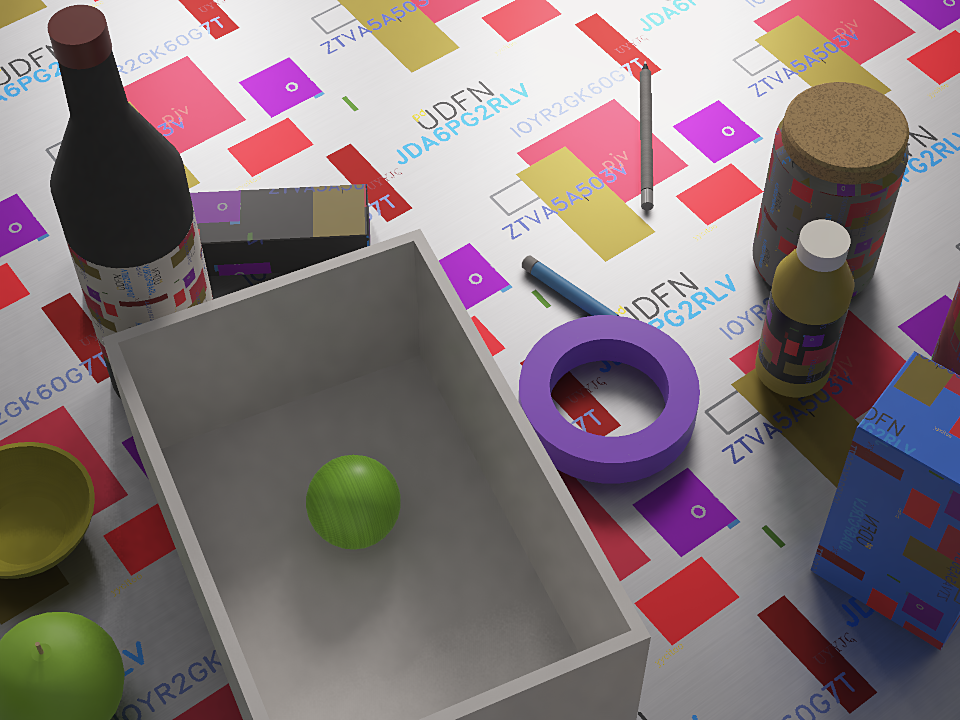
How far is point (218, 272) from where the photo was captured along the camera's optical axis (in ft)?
3.721

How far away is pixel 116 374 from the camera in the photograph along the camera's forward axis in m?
0.942

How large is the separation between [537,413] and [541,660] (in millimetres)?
161

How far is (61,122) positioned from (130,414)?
1.177 ft

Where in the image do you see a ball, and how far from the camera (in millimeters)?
(353, 502), 967 millimeters

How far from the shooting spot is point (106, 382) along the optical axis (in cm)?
108.6

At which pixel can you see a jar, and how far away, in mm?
(833, 174), 1018 mm

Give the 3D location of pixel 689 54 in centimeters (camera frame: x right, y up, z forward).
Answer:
(16.0, 23.3, 126.4)

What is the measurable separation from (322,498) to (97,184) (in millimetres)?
222

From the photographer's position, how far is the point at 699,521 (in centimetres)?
102.2

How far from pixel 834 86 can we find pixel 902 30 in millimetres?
259

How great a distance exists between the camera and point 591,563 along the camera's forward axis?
2.868 feet

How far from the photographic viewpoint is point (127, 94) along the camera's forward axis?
1241mm

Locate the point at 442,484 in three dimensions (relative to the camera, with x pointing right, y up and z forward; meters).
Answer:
(-0.023, -0.078, 1.035)

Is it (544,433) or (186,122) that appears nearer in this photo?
(544,433)

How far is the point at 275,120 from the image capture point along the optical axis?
122.5 centimetres

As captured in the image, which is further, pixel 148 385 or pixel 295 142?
pixel 295 142

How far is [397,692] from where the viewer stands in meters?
0.953

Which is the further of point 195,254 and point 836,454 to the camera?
point 836,454
